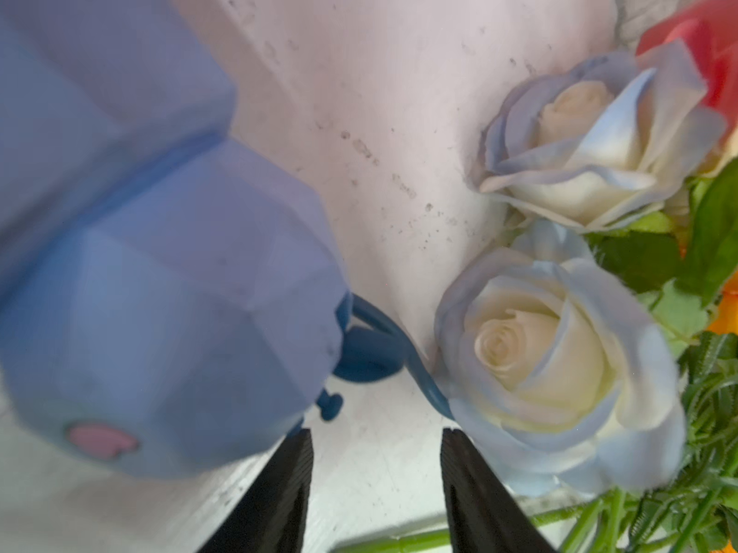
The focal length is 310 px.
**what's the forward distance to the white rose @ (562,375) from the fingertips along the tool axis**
0.006 meters.

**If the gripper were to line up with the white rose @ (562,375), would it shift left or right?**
Right.

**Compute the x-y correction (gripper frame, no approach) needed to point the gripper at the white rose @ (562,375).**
0.056 meters right / 0.021 meters up.

